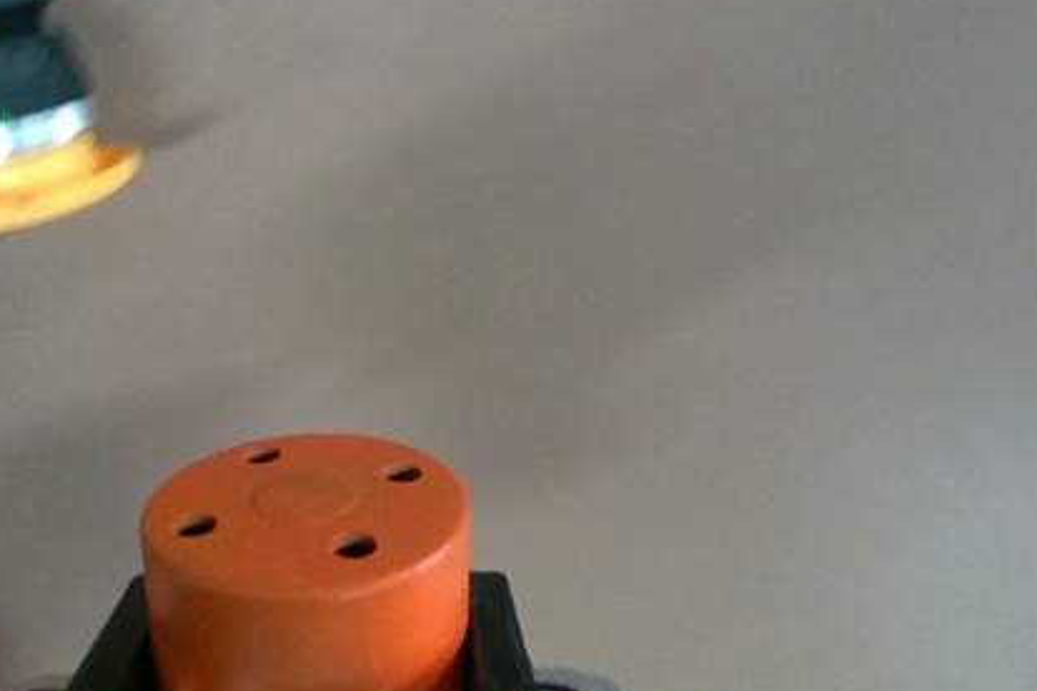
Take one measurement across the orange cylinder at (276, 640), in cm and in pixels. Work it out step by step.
Real span ≈ 4.1 cm
Edges: (151, 640), (464, 640)
Apparent span = 464 − 151 = 313 px
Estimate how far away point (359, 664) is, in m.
0.118
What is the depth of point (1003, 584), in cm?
31.3
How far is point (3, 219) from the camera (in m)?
0.170
